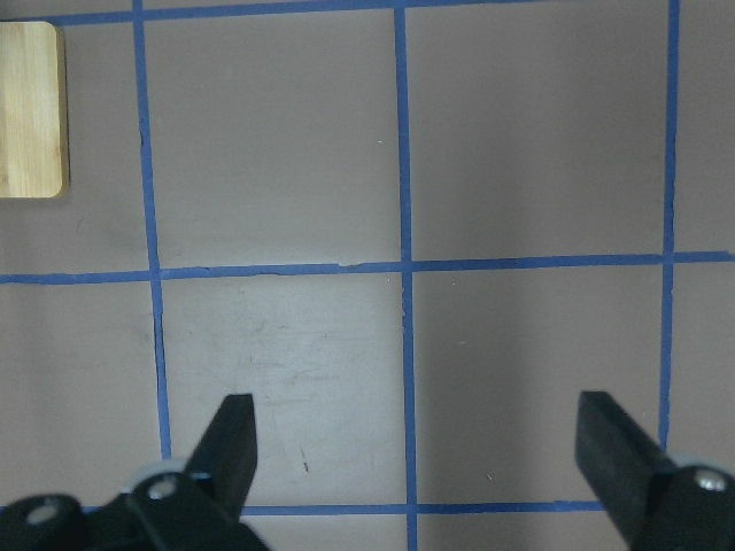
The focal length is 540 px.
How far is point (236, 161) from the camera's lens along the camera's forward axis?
0.498 meters

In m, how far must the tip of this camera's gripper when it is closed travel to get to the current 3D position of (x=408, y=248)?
0.348

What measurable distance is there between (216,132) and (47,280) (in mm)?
218

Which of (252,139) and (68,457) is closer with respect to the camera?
(252,139)

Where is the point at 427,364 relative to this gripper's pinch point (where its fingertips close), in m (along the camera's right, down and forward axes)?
(0.037, 0.048, 0.352)

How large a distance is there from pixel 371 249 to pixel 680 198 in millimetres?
285

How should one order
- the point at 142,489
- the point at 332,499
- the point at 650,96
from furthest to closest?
the point at 332,499 → the point at 650,96 → the point at 142,489

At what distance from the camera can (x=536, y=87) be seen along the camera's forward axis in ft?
1.582

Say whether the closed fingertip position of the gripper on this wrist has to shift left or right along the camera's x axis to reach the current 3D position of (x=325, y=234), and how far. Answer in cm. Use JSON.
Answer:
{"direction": "left", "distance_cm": 5.9}

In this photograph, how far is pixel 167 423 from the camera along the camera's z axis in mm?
526

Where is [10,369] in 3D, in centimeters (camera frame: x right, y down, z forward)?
(-36.0, 9.4, 52.6)

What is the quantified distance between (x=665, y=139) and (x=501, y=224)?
164 millimetres

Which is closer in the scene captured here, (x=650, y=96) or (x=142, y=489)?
(x=142, y=489)

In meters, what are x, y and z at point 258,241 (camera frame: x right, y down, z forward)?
(-0.111, -0.030, 0.505)

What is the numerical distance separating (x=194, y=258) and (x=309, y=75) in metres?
0.201

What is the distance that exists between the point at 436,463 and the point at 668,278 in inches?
10.96

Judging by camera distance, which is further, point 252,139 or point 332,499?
point 332,499

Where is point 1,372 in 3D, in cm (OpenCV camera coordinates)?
(-36.9, 9.7, 52.7)

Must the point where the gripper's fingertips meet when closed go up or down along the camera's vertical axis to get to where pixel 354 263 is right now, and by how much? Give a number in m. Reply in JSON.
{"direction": "up", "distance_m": 0.048}

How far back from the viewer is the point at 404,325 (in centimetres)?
50.8

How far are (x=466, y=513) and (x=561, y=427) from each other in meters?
0.125

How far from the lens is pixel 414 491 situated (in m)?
0.524

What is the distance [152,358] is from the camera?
1.707 feet

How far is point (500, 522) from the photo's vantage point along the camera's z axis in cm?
52.4

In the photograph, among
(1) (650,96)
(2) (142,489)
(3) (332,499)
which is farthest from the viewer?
(3) (332,499)

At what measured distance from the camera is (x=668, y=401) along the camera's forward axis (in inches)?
19.93

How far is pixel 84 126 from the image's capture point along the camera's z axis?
499mm
